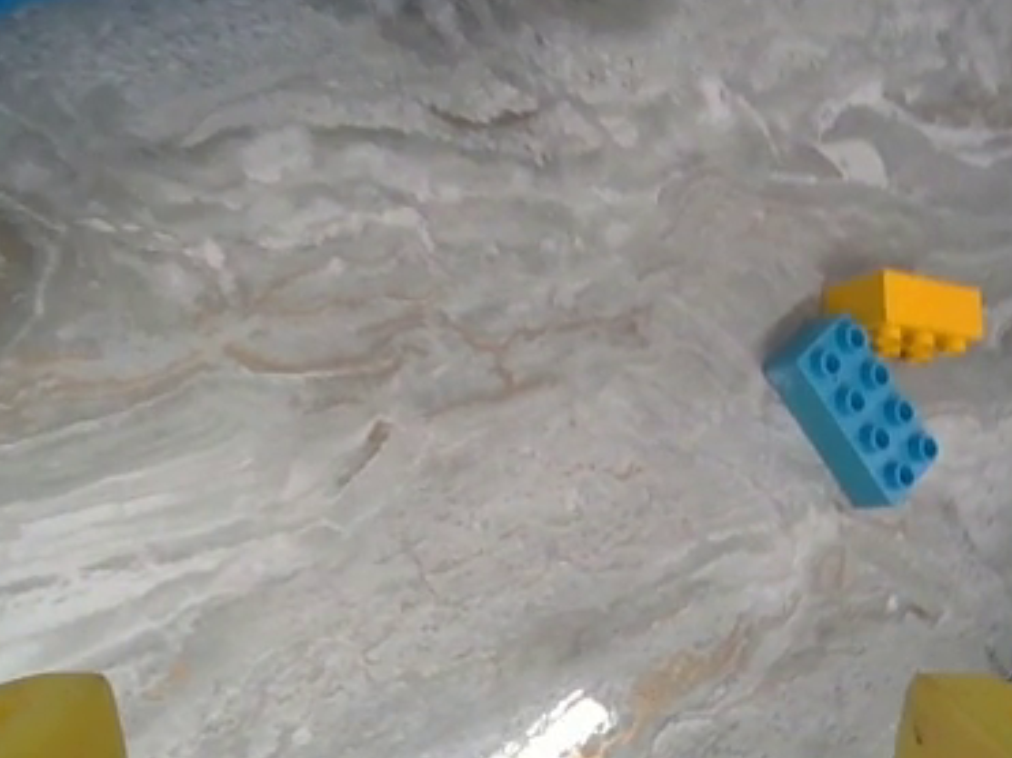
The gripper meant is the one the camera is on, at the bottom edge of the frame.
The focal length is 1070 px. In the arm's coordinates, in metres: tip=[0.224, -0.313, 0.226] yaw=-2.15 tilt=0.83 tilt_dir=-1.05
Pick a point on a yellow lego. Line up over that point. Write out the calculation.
Yellow lego: pixel (920, 317)
Spot straight below the gripper: (149, 665)
Gap right in the image ~ 0.249 m
Gap up in the image ~ 0.116 m
Image right, in the arm's axes = (cos(yaw), sin(yaw)) = (cos(-2.15), sin(-2.15)) = (-0.547, -0.837)
Image up, in the arm's axes = (-sin(yaw), cos(yaw)) = (0.837, -0.547)
Move = gap right * image right + gap up * image up = 0.249 * (-0.547, -0.837) + 0.116 * (0.837, -0.547) = (-0.039, -0.272) m
Goal = tip + move = (0.224, -0.313) + (-0.039, -0.272) = (0.185, -0.585) m
Length of the move = sqrt((-0.039)**2 + (-0.272)**2) = 0.275 m
Lined up before moving (within 0.02 m)? 0.275 >= 0.02, so no
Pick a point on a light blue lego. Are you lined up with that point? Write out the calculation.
Light blue lego: pixel (866, 426)
Spot straight below the gripper: (149, 665)
Gap right in the image ~ 0.231 m
Gap up in the image ~ 0.078 m
Image right, in the arm's axes = (cos(yaw), sin(yaw)) = (cos(-2.15), sin(-2.15)) = (-0.547, -0.837)
Image up, in the arm's axes = (-sin(yaw), cos(yaw)) = (0.837, -0.547)
Move = gap right * image right + gap up * image up = 0.231 * (-0.547, -0.837) + 0.078 * (0.837, -0.547) = (-0.061, -0.236) m
Goal = tip + move = (0.224, -0.313) + (-0.061, -0.236) = (0.163, -0.549) m
Length of the move = sqrt((-0.061)**2 + (-0.236)**2) = 0.244 m
Lined up (within 0.02 m)? 0.244 >= 0.02, so no
